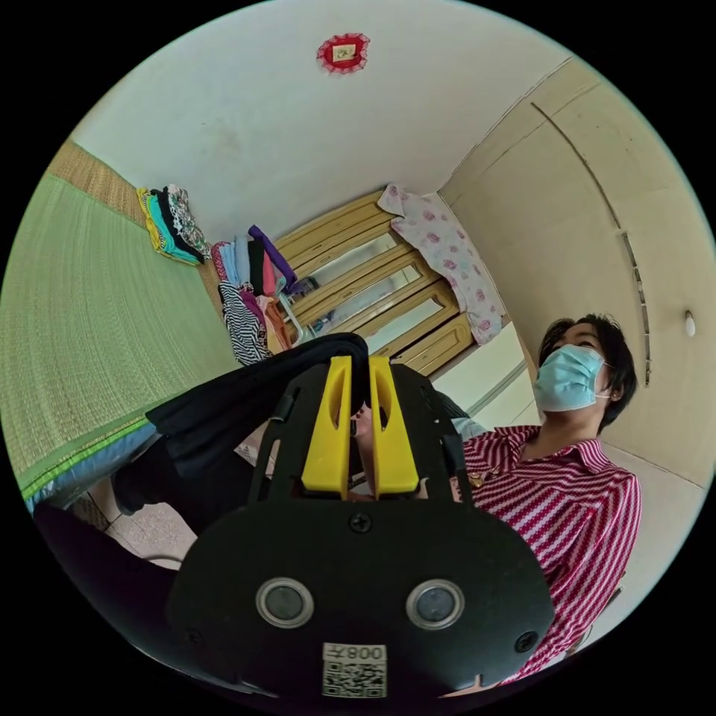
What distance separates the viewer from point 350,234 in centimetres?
196.2

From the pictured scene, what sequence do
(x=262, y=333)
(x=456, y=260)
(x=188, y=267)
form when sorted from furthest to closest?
(x=456, y=260) → (x=262, y=333) → (x=188, y=267)

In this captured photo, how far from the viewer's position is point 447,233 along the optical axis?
203.2 centimetres

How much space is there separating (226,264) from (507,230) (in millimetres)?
3279

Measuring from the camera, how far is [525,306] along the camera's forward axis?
8.249ft

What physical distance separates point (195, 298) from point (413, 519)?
1.232m

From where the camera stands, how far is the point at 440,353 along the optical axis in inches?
89.81

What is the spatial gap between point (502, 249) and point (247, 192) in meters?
3.172

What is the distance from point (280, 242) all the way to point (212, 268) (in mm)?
937

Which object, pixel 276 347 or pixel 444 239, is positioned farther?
pixel 444 239

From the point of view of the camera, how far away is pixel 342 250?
1.975 metres

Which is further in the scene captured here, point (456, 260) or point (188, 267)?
point (456, 260)

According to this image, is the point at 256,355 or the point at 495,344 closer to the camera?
the point at 256,355

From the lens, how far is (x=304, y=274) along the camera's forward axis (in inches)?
76.91

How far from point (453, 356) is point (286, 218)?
234.7 centimetres

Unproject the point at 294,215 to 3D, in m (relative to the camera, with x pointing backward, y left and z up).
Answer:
(-1.702, 0.650, 1.491)

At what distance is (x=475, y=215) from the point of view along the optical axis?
7.745 feet

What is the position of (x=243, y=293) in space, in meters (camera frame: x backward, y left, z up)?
(-1.311, 0.837, 0.519)

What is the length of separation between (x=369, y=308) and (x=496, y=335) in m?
1.562

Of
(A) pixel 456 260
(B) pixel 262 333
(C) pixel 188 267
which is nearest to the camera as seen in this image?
(C) pixel 188 267

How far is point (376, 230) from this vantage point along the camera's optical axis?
1.990 m

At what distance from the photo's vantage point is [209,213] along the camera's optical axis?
1.015 metres

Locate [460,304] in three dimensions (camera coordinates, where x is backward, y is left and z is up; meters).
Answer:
(-2.081, -1.089, 0.671)
